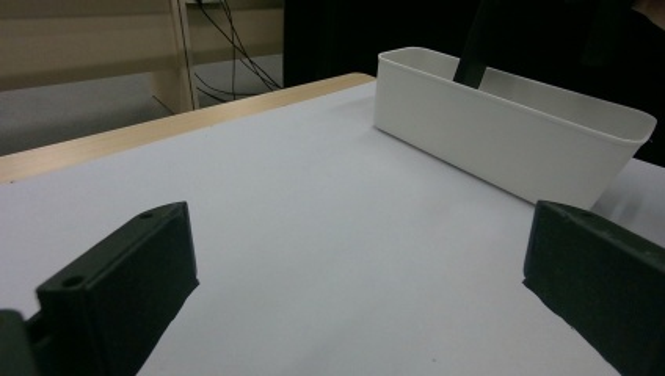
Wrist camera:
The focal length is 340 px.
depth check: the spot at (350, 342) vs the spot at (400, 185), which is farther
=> The spot at (400, 185).
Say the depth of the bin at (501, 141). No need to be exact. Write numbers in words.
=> Three hundred fifty millimetres.
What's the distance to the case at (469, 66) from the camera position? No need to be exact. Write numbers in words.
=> Three hundred sixty-five millimetres.
